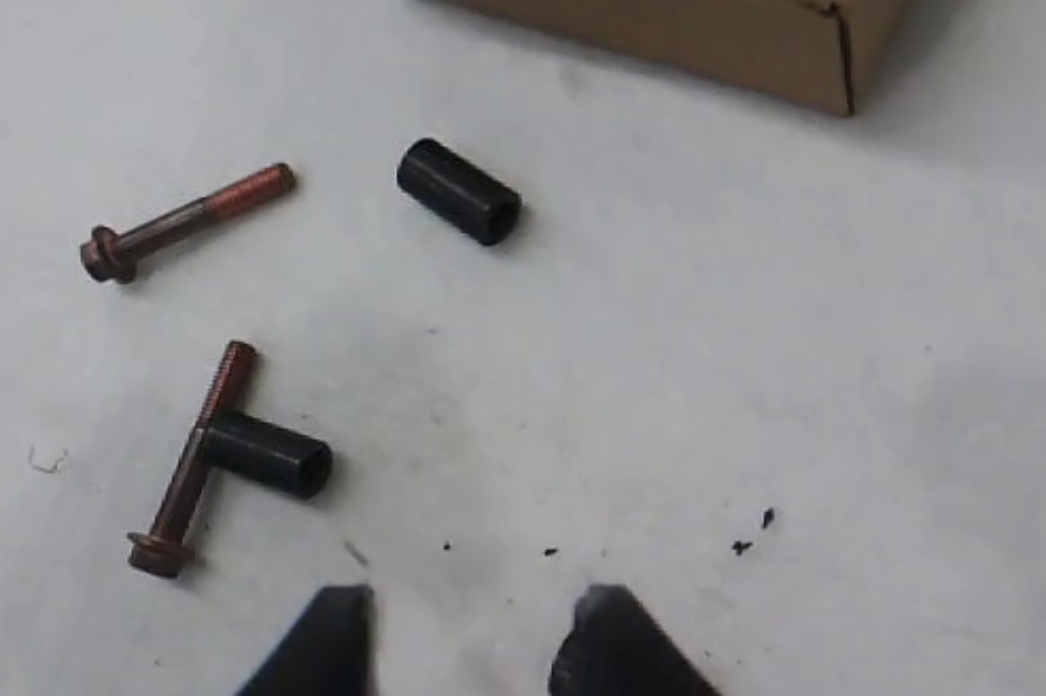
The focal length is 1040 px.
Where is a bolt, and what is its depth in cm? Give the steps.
Location: (109, 255)
Edge pixels: (83, 265), (289, 192)
Size in pixels = √((289 - 83)² + (265 - 192)²) = 219 px
True size ≈ 7.1 cm
Depth = focal length · true size / size in pixels = 1040 · 7.1 / 219 = 33.7 cm
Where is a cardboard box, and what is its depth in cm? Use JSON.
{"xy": [783, 7], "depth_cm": 23.6}
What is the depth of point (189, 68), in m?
0.361
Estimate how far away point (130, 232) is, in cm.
33.9
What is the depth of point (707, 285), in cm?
27.9
